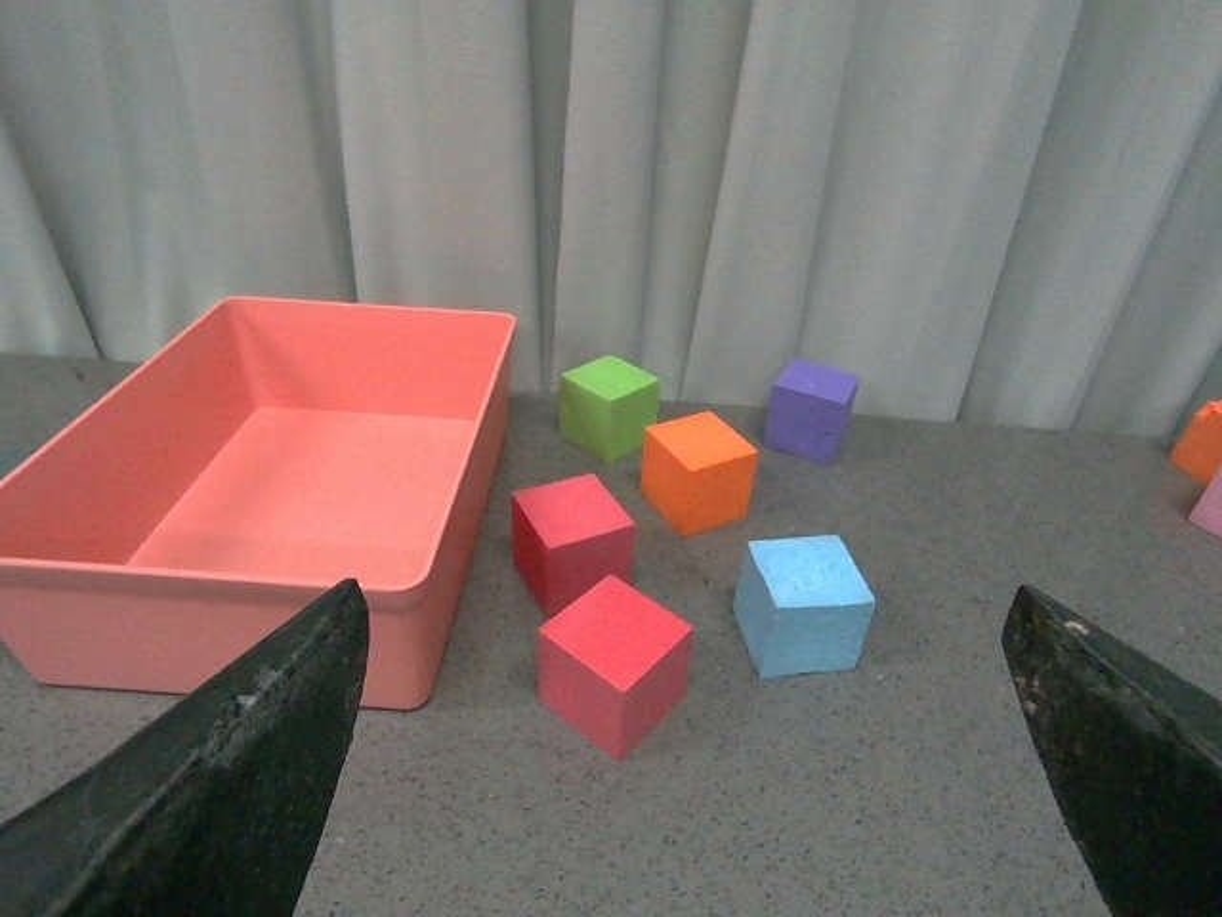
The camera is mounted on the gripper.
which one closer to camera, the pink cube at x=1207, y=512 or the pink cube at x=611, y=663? The pink cube at x=611, y=663.
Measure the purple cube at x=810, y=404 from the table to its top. 65 mm.
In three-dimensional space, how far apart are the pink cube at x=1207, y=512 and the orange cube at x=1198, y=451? 93 mm.
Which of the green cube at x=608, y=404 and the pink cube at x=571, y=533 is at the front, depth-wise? The pink cube.
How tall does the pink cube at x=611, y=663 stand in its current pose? 59 mm.
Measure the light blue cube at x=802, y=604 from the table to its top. 59 mm.
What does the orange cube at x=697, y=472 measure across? 89 mm.
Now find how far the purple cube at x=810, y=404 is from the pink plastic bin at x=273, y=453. 441 mm.
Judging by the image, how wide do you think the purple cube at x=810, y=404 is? 66 mm.
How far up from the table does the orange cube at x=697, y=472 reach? 62 mm.
